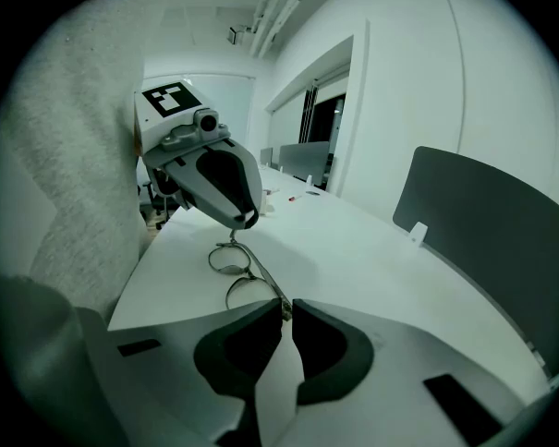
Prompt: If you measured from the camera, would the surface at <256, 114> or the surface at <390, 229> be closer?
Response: The surface at <390, 229>.

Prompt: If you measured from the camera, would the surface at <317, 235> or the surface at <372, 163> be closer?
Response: The surface at <317, 235>.

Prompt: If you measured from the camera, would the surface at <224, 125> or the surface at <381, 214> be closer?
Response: The surface at <224, 125>.

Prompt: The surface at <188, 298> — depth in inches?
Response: 4.8 inches.

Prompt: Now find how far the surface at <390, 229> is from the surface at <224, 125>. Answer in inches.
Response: 19.1 inches.

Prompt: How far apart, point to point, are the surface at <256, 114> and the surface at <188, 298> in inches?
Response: 117.4 inches.

